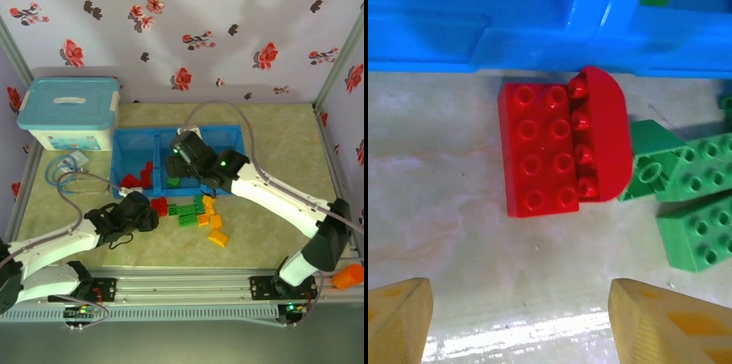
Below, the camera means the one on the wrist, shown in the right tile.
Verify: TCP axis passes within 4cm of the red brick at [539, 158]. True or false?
true

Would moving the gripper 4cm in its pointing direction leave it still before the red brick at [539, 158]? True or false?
true

